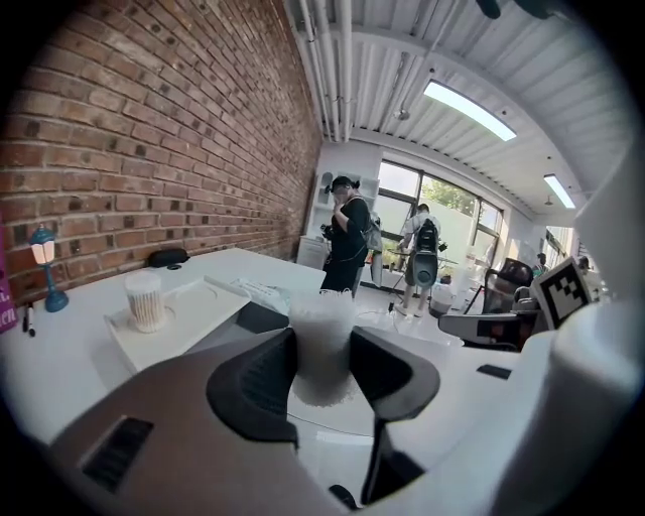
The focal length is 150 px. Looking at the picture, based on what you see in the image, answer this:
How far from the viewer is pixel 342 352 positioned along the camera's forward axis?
0.272 ft

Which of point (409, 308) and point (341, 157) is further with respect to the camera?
point (341, 157)

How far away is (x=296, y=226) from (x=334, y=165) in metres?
1.337

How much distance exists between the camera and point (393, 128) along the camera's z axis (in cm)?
201.7

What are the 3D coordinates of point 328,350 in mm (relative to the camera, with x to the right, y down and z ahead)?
(4, 56, 81)

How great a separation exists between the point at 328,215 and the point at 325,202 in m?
0.234

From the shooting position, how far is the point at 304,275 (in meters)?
0.725

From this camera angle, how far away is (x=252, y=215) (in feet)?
3.455

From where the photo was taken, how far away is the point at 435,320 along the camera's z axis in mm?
1938

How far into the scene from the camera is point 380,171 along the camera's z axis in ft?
8.761

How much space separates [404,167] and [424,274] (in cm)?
219.0

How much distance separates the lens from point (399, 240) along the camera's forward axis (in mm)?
2885

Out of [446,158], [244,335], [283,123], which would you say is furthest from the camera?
[446,158]

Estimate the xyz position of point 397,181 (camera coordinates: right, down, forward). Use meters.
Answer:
(1.525, -1.473, 2.670)

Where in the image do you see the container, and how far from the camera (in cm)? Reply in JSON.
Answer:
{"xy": [323, 343], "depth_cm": 8.1}

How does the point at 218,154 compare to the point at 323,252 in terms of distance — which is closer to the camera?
the point at 218,154

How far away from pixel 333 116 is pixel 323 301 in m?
2.472

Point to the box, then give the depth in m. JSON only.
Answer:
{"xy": [258, 318], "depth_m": 0.300}

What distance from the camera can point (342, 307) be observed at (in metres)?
0.091
